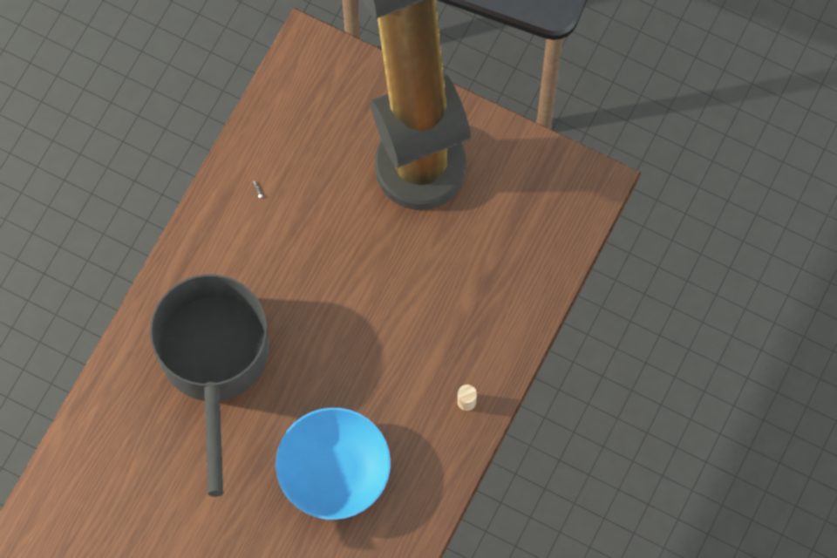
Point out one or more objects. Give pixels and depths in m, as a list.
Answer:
- pot (210,350): 3.578 m

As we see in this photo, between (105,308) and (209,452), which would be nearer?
(209,452)

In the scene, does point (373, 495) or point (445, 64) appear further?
point (445, 64)

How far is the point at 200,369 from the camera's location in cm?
356.9

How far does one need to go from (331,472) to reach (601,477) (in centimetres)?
87.7

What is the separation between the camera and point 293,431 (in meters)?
3.507

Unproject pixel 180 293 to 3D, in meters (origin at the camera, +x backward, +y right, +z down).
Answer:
(-3.546, -0.352, 0.021)

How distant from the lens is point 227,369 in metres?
3.569

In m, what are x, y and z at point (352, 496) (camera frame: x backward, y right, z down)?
(-3.504, -0.096, 0.318)

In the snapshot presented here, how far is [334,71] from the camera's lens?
3724 mm

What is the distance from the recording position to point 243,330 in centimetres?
358.8

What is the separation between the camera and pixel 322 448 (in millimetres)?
3530

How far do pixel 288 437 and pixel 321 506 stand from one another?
0.369 feet

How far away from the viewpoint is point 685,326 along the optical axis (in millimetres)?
4355

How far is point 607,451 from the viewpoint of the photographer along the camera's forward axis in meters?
4.282

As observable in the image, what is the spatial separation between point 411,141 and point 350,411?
40.7 cm

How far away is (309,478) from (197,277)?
336mm

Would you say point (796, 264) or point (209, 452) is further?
point (796, 264)
